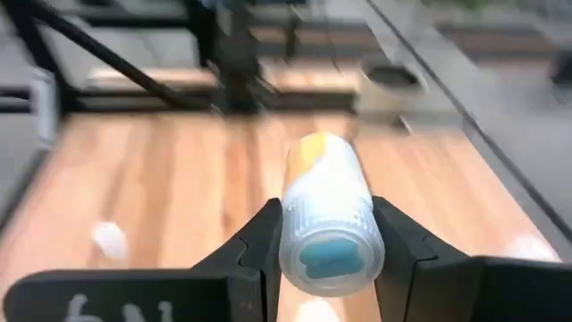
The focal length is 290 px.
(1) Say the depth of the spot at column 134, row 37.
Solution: approximately 36.3 inches
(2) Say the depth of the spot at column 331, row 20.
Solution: approximately 126.1 inches
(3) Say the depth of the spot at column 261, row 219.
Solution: approximately 3.3 inches
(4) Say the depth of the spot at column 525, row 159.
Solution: approximately 82.1 inches
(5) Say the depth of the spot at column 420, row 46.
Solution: approximately 124.6 inches
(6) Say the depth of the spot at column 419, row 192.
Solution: approximately 15.0 inches
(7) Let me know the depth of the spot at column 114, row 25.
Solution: approximately 34.4 inches
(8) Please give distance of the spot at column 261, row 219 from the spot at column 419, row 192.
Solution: approximately 13.6 inches
